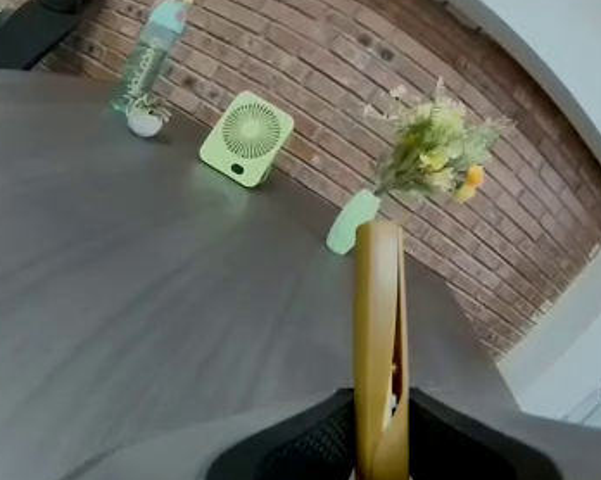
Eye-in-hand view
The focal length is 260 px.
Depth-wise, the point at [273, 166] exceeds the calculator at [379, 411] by 694 mm.
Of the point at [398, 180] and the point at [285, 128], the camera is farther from the point at [285, 128].
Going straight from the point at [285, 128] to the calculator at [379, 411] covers 523 mm.
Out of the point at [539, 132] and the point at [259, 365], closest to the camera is the point at [259, 365].
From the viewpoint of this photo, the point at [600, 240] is 570 mm away.
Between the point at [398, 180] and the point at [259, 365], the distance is 345 mm.
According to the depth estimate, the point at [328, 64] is 670 mm from the camera.
